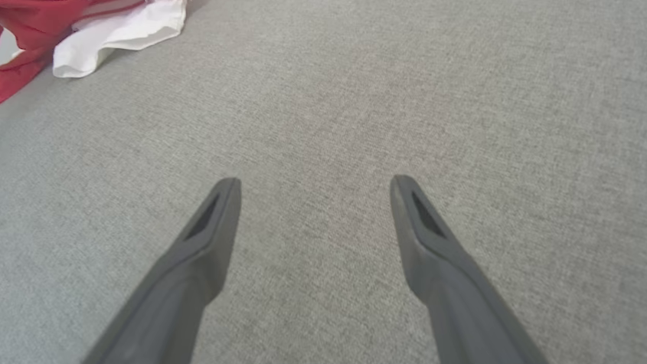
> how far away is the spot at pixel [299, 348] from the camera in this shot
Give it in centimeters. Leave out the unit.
13.5
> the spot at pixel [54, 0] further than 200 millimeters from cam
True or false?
true
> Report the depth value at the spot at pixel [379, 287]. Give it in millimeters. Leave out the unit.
137
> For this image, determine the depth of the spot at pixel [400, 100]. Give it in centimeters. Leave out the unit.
18.8
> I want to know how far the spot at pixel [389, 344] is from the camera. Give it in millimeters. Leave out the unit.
125
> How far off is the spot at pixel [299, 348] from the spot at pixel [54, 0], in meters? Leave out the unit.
0.383
